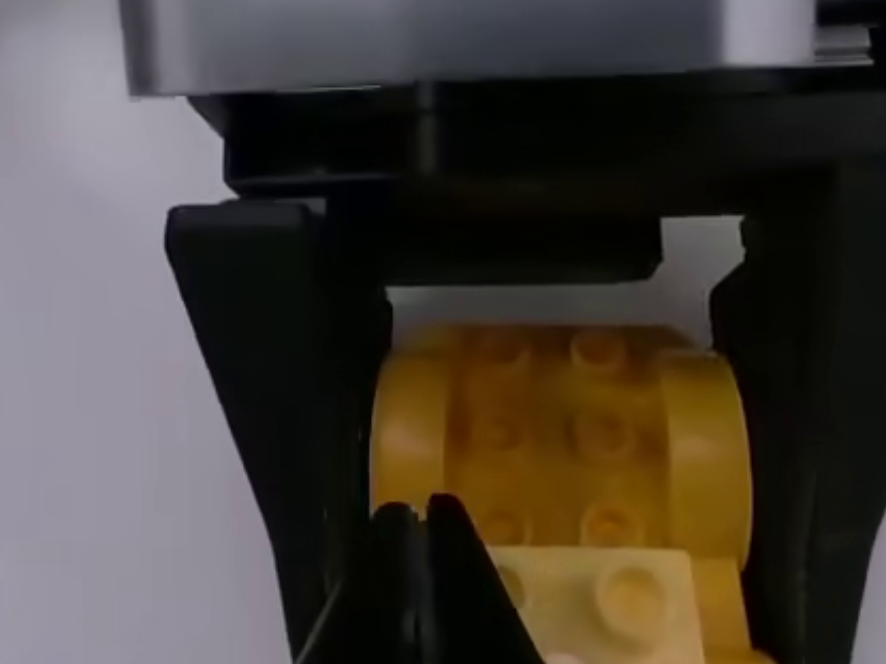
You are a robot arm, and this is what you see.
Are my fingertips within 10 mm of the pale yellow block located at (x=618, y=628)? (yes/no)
No.

